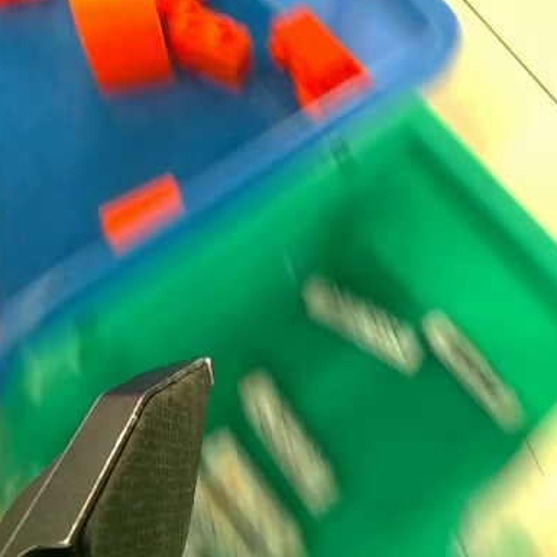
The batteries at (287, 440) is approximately fifteen millimetres in width.
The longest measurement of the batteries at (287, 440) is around fifty-four millimetres.
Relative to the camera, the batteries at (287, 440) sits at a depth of two hundred three millimetres.
